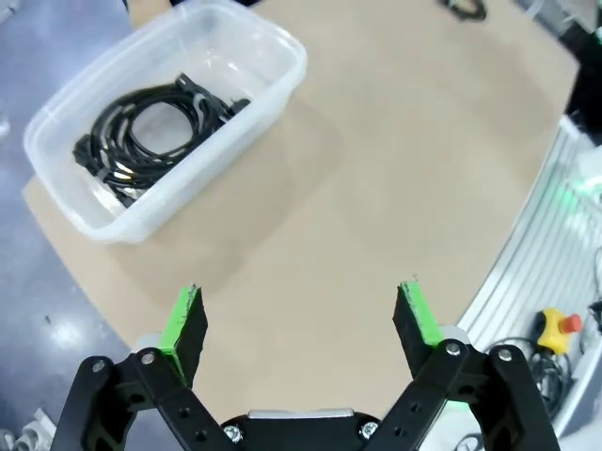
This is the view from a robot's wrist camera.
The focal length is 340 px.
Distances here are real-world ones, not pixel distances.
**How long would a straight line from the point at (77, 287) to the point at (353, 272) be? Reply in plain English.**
The actual distance between the point at (77, 287) and the point at (353, 272) is close to 128.2 centimetres.

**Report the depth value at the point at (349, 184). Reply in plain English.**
Along the camera's viewing axis, the point at (349, 184) is 45.8 centimetres out.

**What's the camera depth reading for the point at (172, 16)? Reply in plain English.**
The point at (172, 16) has a depth from the camera of 37.7 centimetres.

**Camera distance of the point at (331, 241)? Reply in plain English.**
Along the camera's viewing axis, the point at (331, 241) is 43.4 centimetres out.

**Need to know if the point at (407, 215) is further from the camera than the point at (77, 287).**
no

